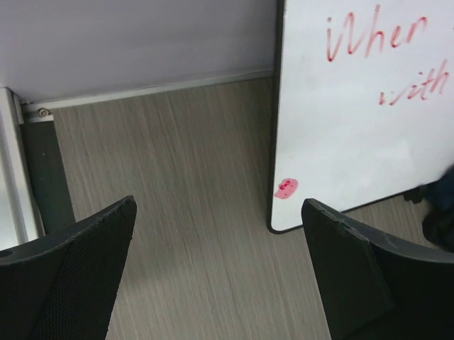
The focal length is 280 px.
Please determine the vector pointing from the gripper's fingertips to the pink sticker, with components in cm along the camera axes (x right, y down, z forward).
7.0, -0.1, 16.0
